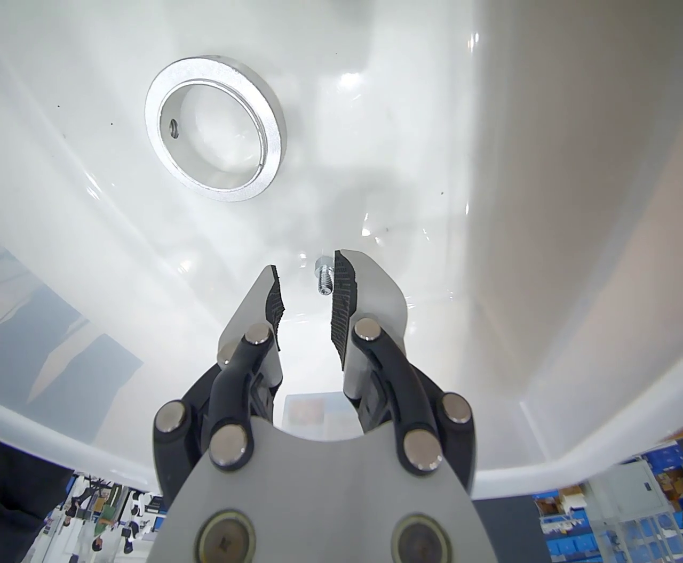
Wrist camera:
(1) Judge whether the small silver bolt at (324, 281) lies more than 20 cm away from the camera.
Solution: No.
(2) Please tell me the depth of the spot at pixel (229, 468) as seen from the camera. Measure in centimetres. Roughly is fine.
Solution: ~5 cm.
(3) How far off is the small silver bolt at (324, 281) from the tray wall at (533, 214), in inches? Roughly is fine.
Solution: ~4 in.
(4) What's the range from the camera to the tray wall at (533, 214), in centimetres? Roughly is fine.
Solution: ~8 cm.
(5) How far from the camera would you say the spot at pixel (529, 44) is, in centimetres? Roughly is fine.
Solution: ~6 cm.
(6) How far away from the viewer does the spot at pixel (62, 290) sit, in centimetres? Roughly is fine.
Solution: ~17 cm.
